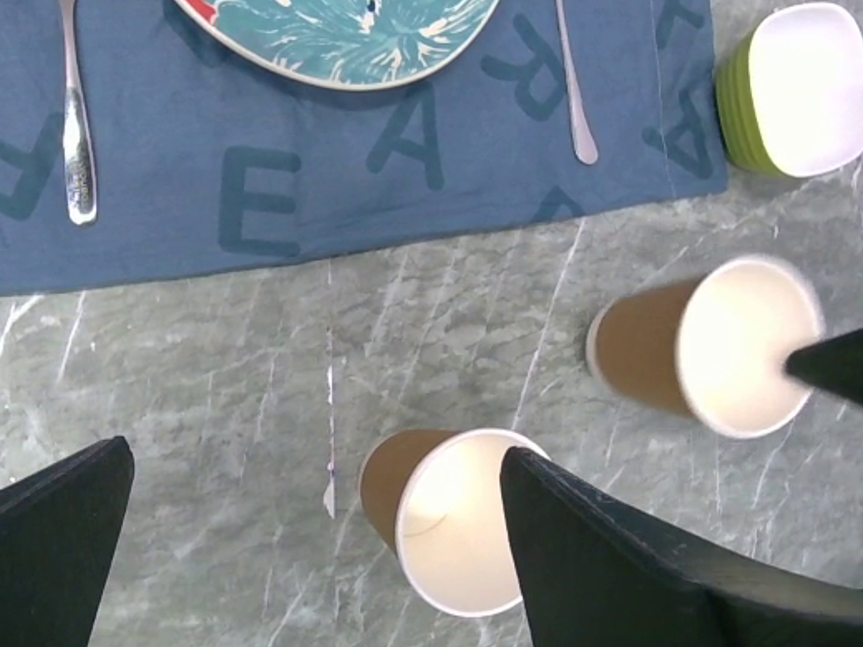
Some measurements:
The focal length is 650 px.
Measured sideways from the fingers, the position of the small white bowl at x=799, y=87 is 29.3 centimeters right.
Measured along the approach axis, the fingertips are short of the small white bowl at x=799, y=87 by 32.6 centimeters.
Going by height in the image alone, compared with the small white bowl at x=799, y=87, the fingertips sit lower.
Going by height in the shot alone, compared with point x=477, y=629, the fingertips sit higher.
